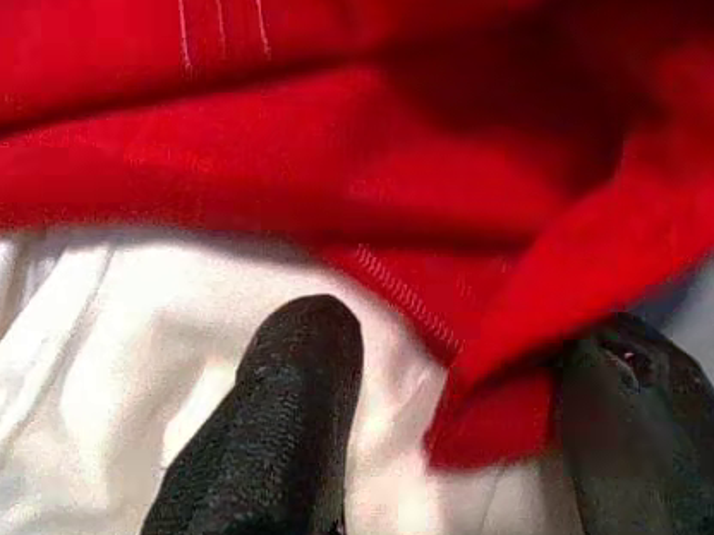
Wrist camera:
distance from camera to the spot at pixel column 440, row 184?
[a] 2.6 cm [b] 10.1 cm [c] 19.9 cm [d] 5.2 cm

b

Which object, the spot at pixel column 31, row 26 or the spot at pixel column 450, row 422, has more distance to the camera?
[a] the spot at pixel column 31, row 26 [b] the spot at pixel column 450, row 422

a

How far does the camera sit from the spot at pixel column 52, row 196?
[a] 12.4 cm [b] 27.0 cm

a

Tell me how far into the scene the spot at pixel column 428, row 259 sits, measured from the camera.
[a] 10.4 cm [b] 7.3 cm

a

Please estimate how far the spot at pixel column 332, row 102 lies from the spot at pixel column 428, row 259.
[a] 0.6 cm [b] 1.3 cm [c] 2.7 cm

c

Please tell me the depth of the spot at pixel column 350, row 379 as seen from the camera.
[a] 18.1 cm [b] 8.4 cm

b

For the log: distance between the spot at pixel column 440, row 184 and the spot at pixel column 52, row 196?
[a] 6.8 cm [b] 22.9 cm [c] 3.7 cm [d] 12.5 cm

a

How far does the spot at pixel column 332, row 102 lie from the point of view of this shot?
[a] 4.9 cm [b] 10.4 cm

b

